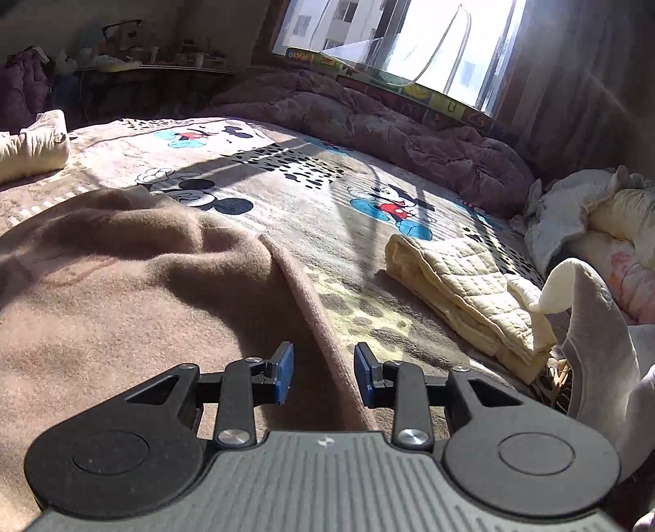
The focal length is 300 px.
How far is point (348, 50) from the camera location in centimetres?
131.0

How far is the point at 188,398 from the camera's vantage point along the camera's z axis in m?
0.073

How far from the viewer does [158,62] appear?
1.251m

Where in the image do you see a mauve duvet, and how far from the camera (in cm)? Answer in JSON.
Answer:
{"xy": [409, 135], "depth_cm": 126.1}

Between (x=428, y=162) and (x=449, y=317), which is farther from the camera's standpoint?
(x=428, y=162)

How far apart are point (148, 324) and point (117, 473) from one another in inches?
8.07

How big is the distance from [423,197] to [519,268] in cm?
36.5

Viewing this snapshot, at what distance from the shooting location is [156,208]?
0.309 metres

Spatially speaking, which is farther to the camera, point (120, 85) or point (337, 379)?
point (120, 85)

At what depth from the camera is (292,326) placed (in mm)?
248

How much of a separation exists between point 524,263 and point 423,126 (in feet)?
3.092

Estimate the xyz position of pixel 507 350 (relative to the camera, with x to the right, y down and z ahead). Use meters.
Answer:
(0.224, 0.089, 0.320)

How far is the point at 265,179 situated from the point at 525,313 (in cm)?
50.9

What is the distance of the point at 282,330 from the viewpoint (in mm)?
247

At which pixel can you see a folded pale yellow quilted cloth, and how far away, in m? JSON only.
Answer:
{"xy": [463, 287], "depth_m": 0.370}

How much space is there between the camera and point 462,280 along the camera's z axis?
380 millimetres

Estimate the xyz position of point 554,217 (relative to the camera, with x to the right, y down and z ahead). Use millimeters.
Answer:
(705, -183, 732)

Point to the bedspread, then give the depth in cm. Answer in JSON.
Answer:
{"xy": [311, 188], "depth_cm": 61.8}

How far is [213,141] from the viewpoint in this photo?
0.762 m

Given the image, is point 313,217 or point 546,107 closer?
point 313,217
